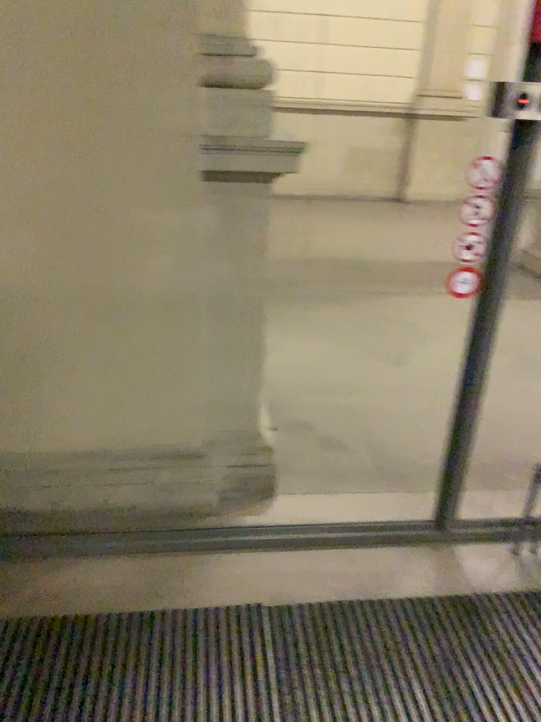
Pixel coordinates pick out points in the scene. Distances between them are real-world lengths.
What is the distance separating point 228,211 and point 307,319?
2.34 metres

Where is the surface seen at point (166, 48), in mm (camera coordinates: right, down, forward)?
(-291, -859, 1683)

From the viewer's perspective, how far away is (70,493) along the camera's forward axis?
85.7 inches

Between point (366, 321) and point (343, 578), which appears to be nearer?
point (343, 578)

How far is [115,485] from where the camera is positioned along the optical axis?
219cm

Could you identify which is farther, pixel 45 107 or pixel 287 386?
pixel 287 386

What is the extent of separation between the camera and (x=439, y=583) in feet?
6.46

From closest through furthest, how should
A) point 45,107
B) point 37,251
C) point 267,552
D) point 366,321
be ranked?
1. point 45,107
2. point 37,251
3. point 267,552
4. point 366,321

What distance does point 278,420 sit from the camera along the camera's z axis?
2.94 metres

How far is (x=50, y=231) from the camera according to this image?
185cm

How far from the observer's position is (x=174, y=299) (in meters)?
1.99

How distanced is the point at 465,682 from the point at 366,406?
1.59 metres

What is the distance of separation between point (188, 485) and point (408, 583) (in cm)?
85

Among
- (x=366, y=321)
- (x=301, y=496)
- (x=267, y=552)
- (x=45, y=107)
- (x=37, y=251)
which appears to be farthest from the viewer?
(x=366, y=321)

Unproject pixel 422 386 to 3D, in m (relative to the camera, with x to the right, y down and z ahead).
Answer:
(0.85, 0.18, 3.32)

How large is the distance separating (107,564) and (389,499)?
1106 mm

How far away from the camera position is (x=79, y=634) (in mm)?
1719

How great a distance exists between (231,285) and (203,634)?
1103 millimetres

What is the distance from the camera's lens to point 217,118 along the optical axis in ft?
5.93

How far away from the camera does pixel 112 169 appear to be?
1.80 metres

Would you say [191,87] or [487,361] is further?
[487,361]

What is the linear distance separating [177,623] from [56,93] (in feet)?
5.16

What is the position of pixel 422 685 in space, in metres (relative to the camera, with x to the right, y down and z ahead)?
(0.42, 0.90, 1.62)
